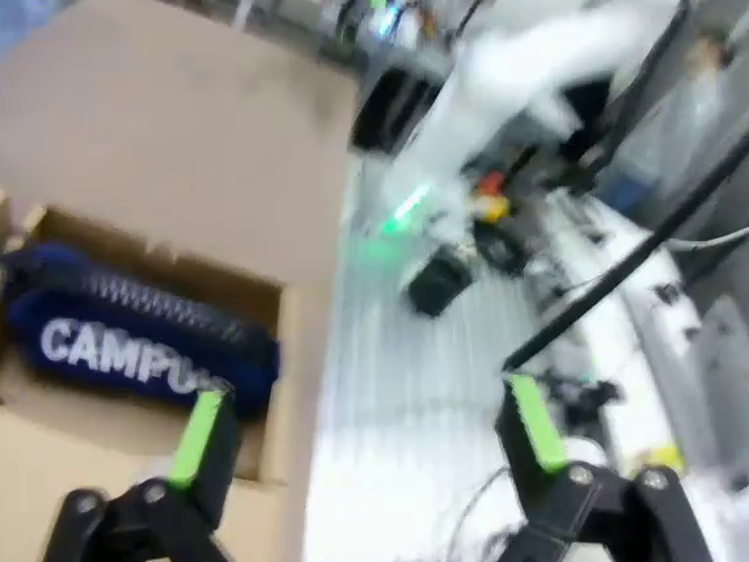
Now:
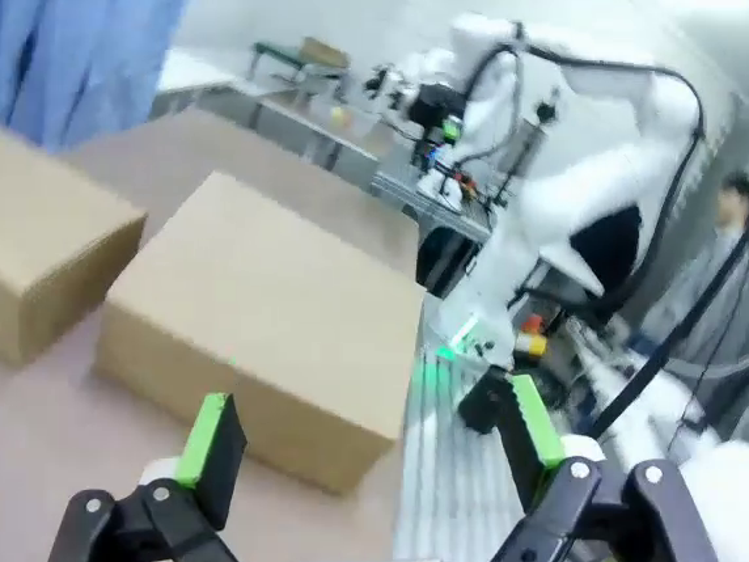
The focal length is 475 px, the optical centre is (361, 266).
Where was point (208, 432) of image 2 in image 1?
on the gripper
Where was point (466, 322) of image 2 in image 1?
[413, 194]
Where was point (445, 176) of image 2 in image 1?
[397, 15]
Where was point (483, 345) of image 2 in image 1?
[434, 214]
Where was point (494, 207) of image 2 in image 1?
[456, 40]
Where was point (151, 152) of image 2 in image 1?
[45, 69]
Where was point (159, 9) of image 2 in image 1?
out of view
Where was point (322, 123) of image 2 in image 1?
out of view
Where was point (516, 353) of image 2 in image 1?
[472, 217]
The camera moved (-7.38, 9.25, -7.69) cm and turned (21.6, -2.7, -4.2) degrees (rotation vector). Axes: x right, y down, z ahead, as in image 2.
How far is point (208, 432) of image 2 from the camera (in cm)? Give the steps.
Match in image 1: it moves with the camera, so can't triangulate
Depth ≈ 11.3 cm
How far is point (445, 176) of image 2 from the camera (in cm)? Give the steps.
Match in image 1: (397, 15)
Lens distortion: too large to triangulate
Depth ≈ 207.0 cm
